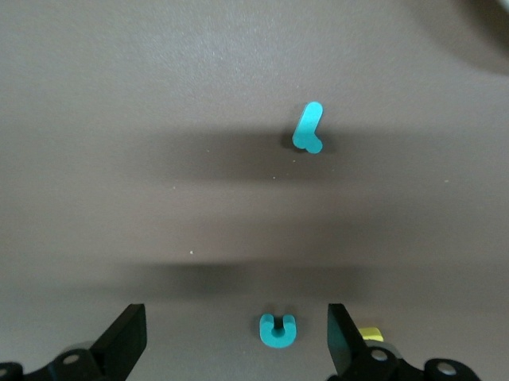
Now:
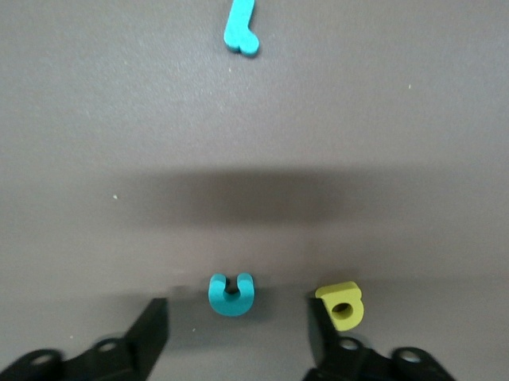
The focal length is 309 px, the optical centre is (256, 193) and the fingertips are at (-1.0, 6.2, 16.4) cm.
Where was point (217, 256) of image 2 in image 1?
[266, 300]
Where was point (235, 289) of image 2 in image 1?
[280, 326]
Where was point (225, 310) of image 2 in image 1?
[272, 342]
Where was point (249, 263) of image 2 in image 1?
[293, 308]
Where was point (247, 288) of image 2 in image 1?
[291, 327]
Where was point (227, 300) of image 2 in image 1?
[273, 334]
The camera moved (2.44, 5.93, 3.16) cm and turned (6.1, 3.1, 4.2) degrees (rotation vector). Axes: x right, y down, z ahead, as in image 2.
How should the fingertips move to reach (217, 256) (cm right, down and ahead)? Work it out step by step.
In image 1: (266, 300)
Lens distortion: small
Corrected for the turn = (266, 300) rotated by (-6.1, -3.1, -4.2) degrees = (259, 338)
Shift in y = 338 - 256 = 82 px
Pixels from centre = 338 - 193 = 145 px
Depth = (focal length · move down - pixels from centre · move ahead) / shift = (309 · 5.93 - 145 · 3.16) / 82 = (1832.37 - 458.2) / 82 = 1374.17 / 82 = 16.8 cm
Right of the camera = (x - centre x) · depth / focal length = (217 - 256) · 16.8 / 309 = -2.1 cm
Down from the camera = (y - centre y) · depth / focal length = (256 - 193) · 16.8 / 309 = 3.4 cm
From the fingertips = (right, down, depth) - fingertips = (-2.1, 3.4, 16.8) - (-1.0, 6.2, 16.4) = (-1.1, -2.8, 0.4) cm
Between the fingers? no
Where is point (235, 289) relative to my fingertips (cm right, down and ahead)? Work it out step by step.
In image 1: (280, 326)
Lens distortion: small
Corrected for the turn = (280, 326) rotated by (-6.1, -3.1, -4.2) degrees = (275, 365)
Shift in y = 365 - 289 = 76 px
Pixels from centre = 365 - 193 = 172 px
Depth = (focal length · move down - pixels from centre · move ahead) / shift = (309 · 5.93 - 172 · 3.16) / 76 = (1832.37 - 543.52) / 76 = 1288.85 / 76 = 17.0 cm
Right of the camera = (x - centre x) · depth / focal length = (235 - 256) · 17.0 / 309 = -1.2 cm
Down from the camera = (y - centre y) · depth / focal length = (289 - 193) · 17.0 / 309 = 5.3 cm
From the fingertips = (right, down, depth) - fingertips = (-1.2, 5.3, 17.0) - (-1.0, 6.2, 16.4) = (-0.2, -0.9, 0.6) cm
Between the fingers? maybe
